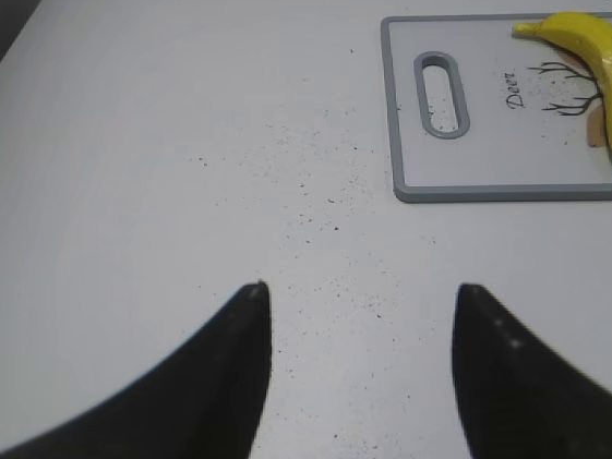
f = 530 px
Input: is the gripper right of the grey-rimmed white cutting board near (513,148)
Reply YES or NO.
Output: NO.
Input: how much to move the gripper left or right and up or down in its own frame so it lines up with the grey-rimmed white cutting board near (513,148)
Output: Right by 12.5 centimetres and down by 5.4 centimetres.
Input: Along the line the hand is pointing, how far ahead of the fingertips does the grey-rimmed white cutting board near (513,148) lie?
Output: 31.3 centimetres.
